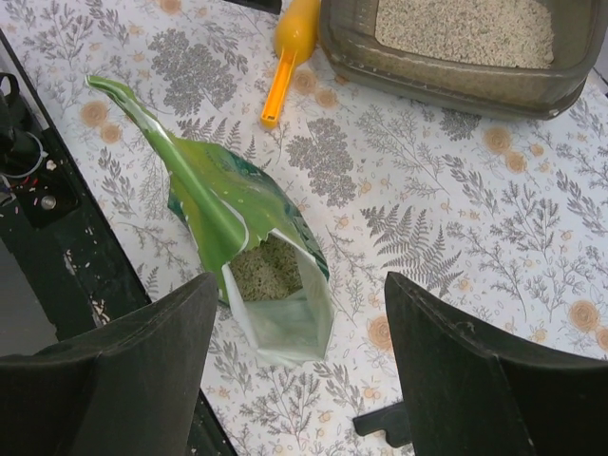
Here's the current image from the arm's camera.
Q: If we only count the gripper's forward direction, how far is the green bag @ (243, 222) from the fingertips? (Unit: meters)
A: 0.065 m
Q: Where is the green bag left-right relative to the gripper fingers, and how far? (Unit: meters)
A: left 0.035 m
